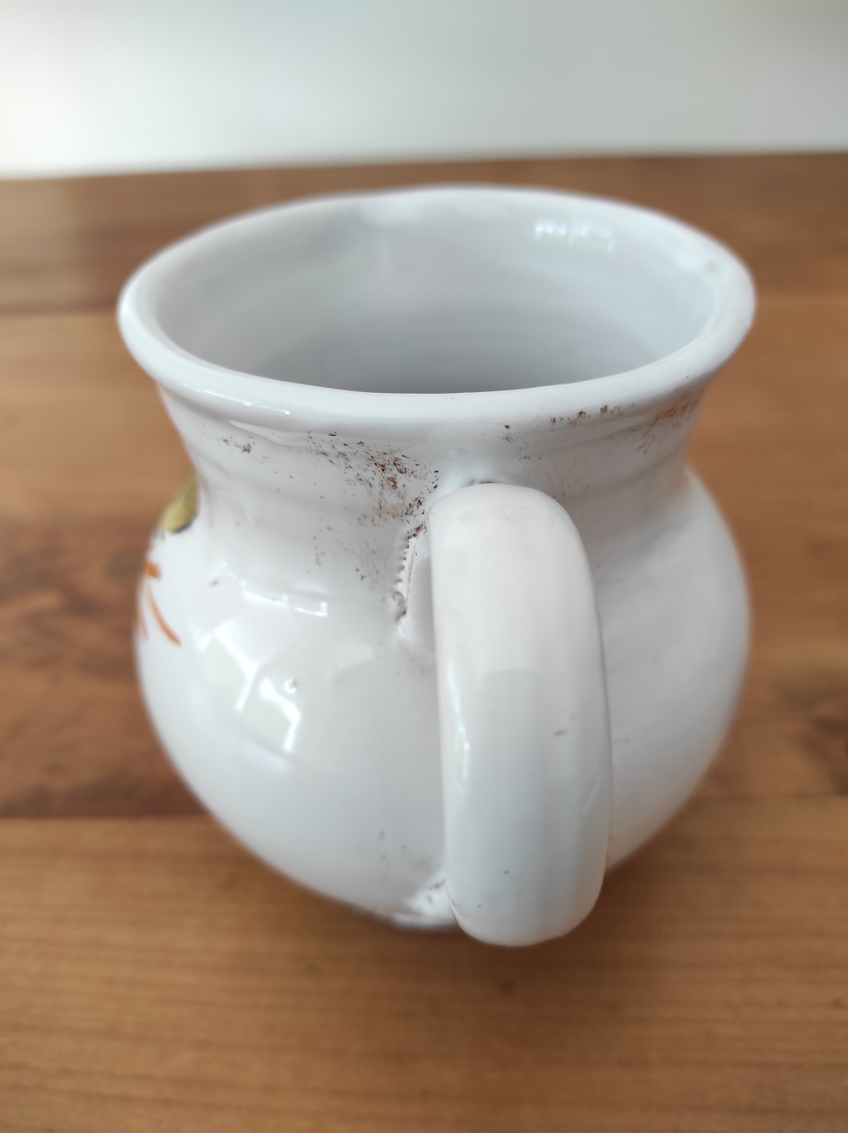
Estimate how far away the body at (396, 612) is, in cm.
15.1
